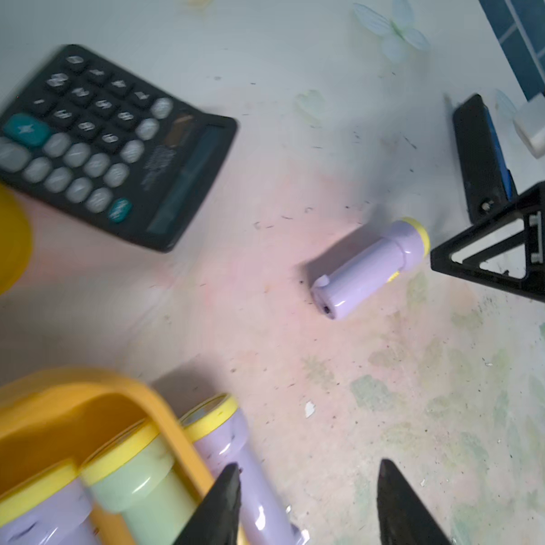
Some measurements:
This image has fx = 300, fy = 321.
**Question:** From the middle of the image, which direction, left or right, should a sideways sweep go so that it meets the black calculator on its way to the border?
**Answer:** left

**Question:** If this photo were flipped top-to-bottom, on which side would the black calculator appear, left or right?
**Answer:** left

